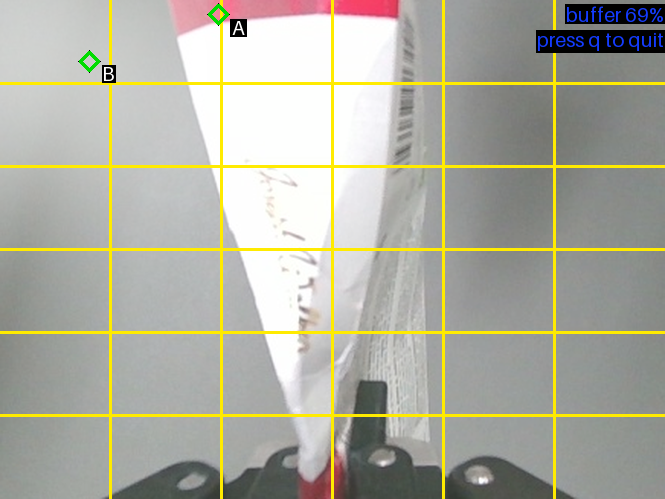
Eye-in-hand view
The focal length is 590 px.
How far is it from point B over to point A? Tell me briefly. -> Straight line: 48.6cm.
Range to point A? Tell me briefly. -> Looks like 9.8cm.
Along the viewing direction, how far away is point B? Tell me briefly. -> 52.7cm from the camera.
